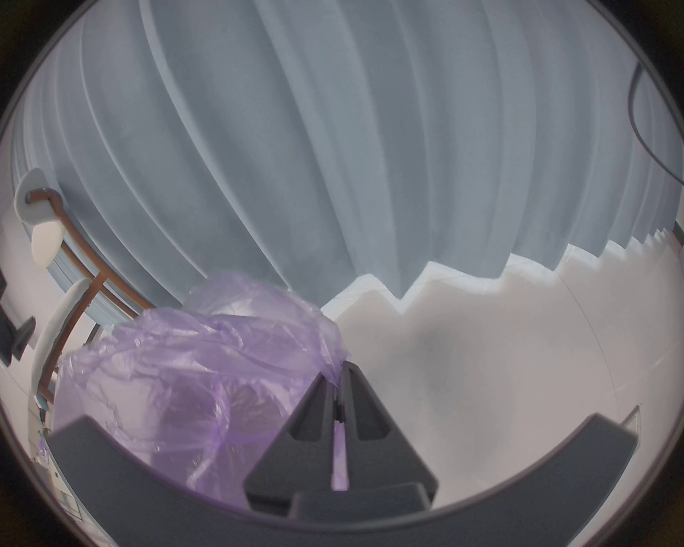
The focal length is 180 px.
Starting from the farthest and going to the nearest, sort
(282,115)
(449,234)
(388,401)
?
(449,234), (388,401), (282,115)

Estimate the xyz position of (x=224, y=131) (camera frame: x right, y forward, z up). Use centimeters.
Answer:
(-15.5, 18.0, 18.9)

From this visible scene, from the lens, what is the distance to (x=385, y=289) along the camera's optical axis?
453 millimetres

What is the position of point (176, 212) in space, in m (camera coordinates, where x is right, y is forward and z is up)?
(-0.308, 0.263, 0.116)

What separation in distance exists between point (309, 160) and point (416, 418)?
462mm

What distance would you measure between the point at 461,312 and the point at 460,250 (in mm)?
131

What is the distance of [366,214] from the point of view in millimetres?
313

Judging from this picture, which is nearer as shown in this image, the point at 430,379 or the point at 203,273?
the point at 430,379

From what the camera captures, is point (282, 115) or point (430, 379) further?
point (430, 379)

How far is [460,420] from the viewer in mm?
213

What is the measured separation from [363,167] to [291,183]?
11.6 cm

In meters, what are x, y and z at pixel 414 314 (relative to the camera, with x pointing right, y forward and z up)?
(0.161, 0.383, -0.088)

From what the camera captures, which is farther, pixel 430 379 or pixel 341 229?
pixel 341 229

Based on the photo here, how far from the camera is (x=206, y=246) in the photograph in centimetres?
32.5

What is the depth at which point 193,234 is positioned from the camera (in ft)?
0.986

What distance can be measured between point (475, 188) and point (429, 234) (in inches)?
5.28

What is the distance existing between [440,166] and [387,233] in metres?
0.145

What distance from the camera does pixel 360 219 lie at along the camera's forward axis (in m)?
0.338

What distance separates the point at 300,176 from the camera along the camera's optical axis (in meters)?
0.275

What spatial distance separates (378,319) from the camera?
407 mm

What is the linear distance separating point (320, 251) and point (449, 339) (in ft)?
1.012

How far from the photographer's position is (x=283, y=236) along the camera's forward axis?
0.307 meters

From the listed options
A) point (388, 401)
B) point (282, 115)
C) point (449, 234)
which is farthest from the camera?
point (449, 234)
